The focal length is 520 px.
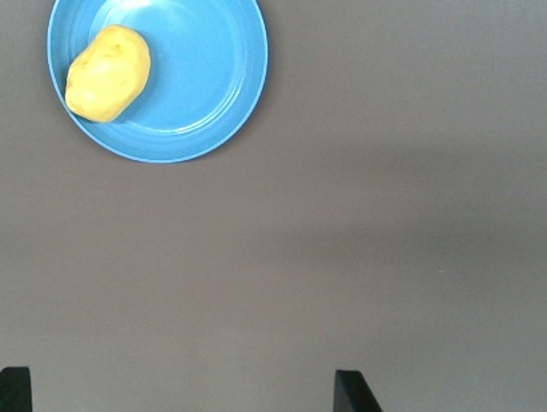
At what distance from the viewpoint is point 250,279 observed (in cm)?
55.6

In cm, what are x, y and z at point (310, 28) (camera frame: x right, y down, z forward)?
(3.4, -16.5, 48.2)

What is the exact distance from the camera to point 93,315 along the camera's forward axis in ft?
1.814

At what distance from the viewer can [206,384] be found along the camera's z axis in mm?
594

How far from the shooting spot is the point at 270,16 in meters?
0.475

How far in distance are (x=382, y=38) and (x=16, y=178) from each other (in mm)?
384

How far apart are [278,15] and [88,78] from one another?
18.3 centimetres

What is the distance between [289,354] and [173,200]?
221mm

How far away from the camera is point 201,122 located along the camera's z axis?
1.621 ft

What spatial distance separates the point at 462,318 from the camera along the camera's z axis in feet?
1.955

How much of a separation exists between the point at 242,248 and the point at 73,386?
0.259m

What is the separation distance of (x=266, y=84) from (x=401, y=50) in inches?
5.15

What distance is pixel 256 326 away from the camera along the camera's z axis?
575mm

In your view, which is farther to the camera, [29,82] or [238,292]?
[238,292]

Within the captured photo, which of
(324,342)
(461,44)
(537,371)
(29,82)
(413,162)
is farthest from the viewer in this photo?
(537,371)

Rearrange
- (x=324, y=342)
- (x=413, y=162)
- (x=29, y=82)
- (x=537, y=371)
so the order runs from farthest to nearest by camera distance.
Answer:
(x=537, y=371) > (x=324, y=342) > (x=413, y=162) > (x=29, y=82)

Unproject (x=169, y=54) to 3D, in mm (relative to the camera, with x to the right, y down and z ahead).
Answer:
(-98, -143, 474)

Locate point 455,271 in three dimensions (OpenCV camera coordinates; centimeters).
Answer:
(19.5, 7.0, 57.7)

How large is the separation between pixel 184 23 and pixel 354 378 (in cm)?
40.2

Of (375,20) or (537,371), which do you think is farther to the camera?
(537,371)

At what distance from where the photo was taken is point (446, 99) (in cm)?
51.7

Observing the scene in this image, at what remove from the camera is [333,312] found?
579mm

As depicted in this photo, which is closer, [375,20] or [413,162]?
[375,20]
